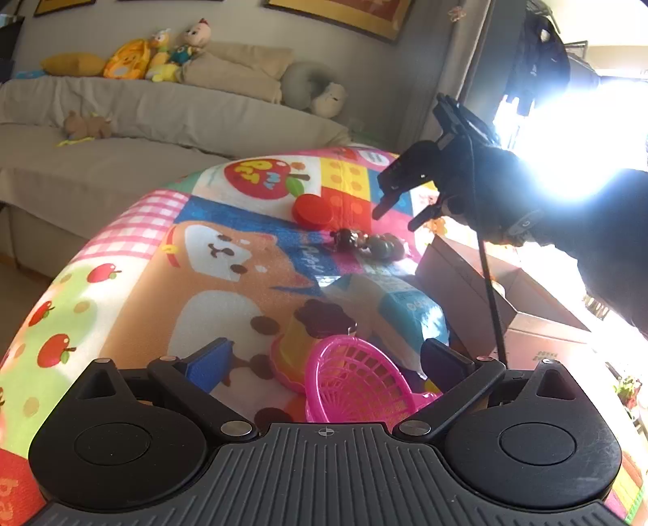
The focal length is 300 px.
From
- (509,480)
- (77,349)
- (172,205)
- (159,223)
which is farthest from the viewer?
(172,205)

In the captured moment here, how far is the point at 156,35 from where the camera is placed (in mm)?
1017

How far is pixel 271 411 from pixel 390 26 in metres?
1.658

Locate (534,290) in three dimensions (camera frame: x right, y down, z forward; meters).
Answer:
(0.333, 0.038, 0.398)

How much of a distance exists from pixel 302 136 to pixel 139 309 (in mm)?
1145

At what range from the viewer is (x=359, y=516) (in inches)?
1.44

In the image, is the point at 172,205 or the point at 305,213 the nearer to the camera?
the point at 172,205

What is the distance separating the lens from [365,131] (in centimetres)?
137.2

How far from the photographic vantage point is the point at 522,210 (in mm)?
251

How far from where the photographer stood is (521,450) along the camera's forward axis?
0.148 feet

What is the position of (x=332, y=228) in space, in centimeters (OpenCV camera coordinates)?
(1.1, -6.3, 48.6)

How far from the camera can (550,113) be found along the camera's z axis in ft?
4.846

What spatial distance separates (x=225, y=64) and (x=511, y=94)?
6.639 feet

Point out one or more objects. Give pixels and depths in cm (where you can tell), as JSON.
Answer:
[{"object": "open cardboard box", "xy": [510, 289], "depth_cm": 44.3}, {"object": "blue-and-white packet", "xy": [405, 308]}, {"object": "pink plastic basket", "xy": [357, 384], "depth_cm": 17.3}]

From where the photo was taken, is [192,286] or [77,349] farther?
[192,286]

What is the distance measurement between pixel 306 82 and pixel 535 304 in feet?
4.110

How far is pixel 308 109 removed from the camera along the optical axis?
121.2cm

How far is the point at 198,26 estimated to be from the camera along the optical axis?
1.017 m
